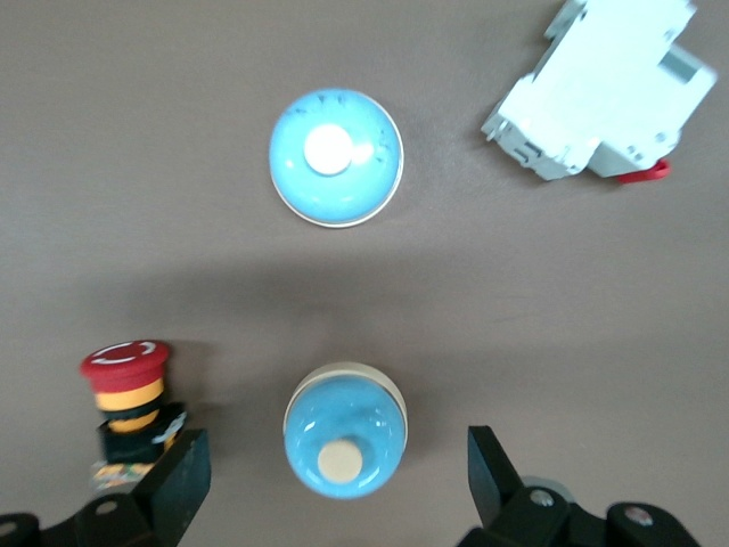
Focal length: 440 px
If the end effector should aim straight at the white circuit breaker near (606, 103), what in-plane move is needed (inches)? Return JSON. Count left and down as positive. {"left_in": -4.2, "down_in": -5.0}
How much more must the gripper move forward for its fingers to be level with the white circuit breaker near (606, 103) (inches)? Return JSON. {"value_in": 1.0}
